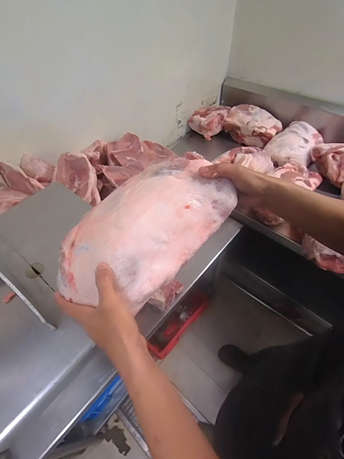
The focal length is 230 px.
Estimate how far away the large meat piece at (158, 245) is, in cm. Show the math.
Opposite edges: (209, 162), (71, 302)
Actual size ≈ 31.4 cm
Apparent size = sqrt((209 - 71)^2 + (302 - 162)^2) = 197 px
Depth = focal length * actual size / apparent size = 230 * 31.4 / 197 = 36.7 cm
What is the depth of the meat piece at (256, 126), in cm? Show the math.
Opposite edges: (230, 109), (271, 139)
Actual size ≈ 27.6 cm
Apparent size = sqrt((271 - 230)^2 + (139 - 109)^2) = 51 px
Depth = focal length * actual size / apparent size = 230 * 27.6 / 51 = 124.5 cm
